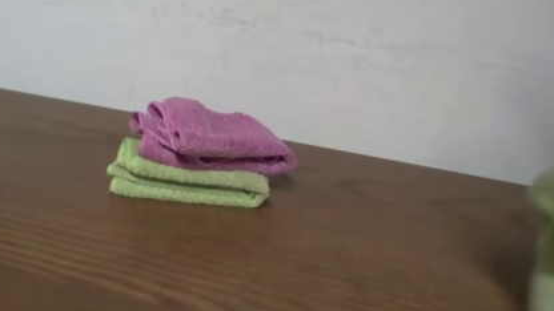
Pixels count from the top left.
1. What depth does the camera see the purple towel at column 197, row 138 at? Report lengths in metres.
0.421 m
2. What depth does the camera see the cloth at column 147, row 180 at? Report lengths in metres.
0.437 m
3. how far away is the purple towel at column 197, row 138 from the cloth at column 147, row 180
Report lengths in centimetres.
6.8 cm
